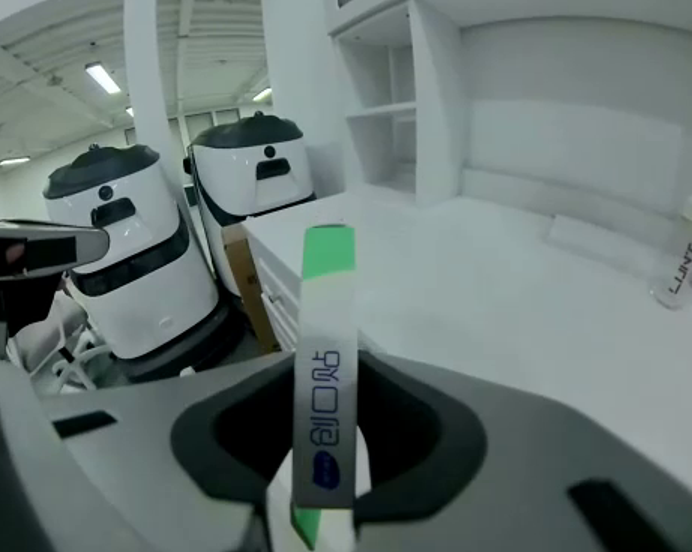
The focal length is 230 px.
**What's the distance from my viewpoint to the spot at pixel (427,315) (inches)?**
10.0 inches

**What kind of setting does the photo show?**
It shows an indoor room with a white desk and shelving, and large white-and-black machines standing nearby.

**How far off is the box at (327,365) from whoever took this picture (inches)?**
3.8 inches

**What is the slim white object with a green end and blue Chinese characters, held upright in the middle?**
It is a small box of adhesive bandages.

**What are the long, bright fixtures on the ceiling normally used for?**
Lighting the room

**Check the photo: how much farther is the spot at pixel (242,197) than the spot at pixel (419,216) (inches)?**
14.8 inches

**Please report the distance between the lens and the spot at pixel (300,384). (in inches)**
3.6 inches

